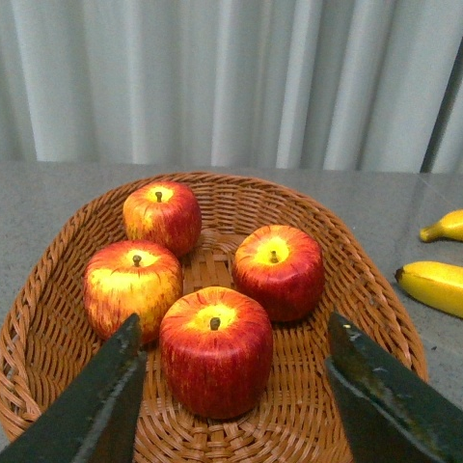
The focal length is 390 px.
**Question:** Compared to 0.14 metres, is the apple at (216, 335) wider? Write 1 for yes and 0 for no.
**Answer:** 0

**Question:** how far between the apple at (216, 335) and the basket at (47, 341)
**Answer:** My estimate is 0.11 metres.

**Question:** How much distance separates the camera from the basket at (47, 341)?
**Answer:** Around 0.23 metres.

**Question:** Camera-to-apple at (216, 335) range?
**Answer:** It's about 0.20 metres away.

